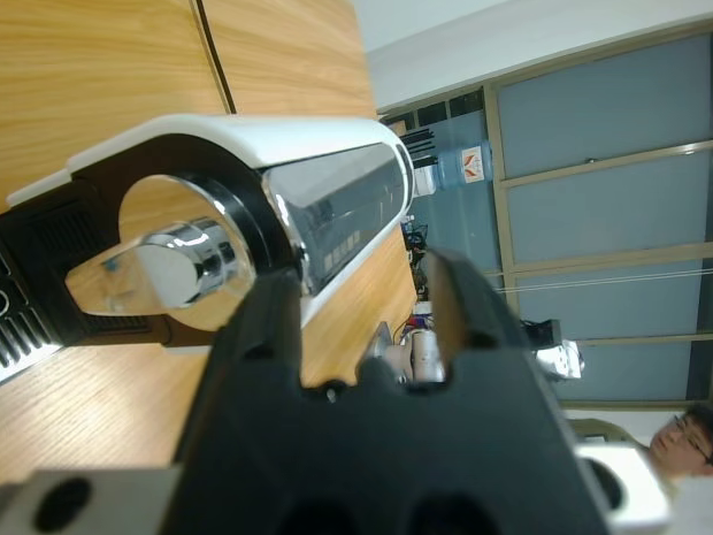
Q1. What's the length of the vector from the point at x=547, y=234 to the chrome spout at x=160, y=273? (Unit: meters) Reply in plain English.
A1. Between the point at x=547, y=234 and the chrome spout at x=160, y=273, the distance is 2.768 m.

Q2. how far is it the point at x=712, y=21 to the lever at x=131, y=279
(Unit: meters) Reply in plain English.
A2. The point at x=712, y=21 and the lever at x=131, y=279 are 2.889 m apart.

Q3. How far do you reckon the point at x=156, y=312 is from the point at x=607, y=88? (Unit: meters) Reply in plain English.
A3. Measured in 3D, the distance from the point at x=156, y=312 to the point at x=607, y=88 is 2.781 m.

